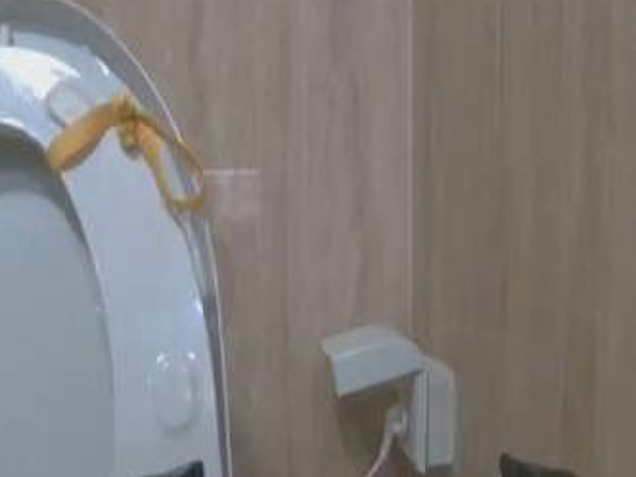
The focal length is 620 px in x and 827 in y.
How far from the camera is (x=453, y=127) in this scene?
78.7 centimetres

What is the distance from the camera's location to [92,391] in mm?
547

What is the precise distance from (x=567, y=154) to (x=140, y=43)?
0.544 m

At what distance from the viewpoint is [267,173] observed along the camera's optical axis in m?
0.842

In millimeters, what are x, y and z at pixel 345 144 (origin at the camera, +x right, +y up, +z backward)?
(38, 96, -865)

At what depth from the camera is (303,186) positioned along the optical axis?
85.0 centimetres

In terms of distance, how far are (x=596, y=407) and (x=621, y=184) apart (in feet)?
0.448

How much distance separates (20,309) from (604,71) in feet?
1.692

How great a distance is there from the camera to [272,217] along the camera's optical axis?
83.9 cm

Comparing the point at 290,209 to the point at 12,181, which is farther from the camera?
the point at 290,209

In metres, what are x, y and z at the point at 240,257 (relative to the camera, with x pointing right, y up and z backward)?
(-0.102, -0.019, -0.826)

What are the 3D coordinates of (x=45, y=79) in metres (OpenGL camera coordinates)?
(-0.237, 0.103, -0.551)

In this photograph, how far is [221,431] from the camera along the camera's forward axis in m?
0.456

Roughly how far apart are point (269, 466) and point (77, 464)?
1.048 ft

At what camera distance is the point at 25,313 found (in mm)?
546

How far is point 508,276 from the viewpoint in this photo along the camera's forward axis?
2.119 ft

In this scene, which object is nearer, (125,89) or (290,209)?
(125,89)

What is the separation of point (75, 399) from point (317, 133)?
436 mm

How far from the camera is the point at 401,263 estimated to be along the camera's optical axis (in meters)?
0.864

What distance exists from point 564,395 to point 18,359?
18.91 inches

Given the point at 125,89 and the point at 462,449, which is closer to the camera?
the point at 125,89
